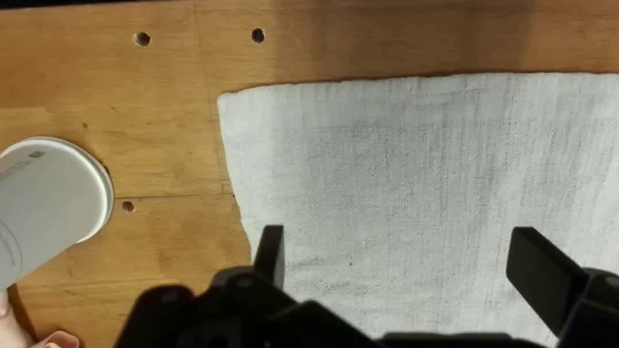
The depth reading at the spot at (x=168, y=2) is 28.9 cm.
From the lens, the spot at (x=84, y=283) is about 37.5 cm away.
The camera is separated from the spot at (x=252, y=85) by 30.5 cm.
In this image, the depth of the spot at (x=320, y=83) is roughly 30.2 cm.
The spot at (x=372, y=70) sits 29.7 cm from the camera.
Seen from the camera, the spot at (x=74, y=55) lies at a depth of 30.5 cm.
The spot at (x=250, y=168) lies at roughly 32.8 cm from the camera.
